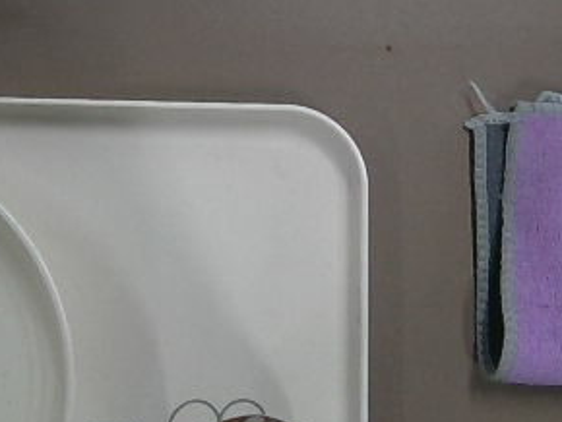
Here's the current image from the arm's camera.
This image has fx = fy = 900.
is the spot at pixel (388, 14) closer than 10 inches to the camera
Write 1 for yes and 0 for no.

0

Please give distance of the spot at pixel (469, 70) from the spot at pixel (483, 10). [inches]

Approximately 1.1 inches

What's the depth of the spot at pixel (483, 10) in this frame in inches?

Approximately 15.7 inches

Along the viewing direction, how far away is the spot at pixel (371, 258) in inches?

Approximately 15.1 inches

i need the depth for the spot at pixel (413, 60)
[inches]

Approximately 15.5 inches

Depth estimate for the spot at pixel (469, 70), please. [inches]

Approximately 15.6 inches

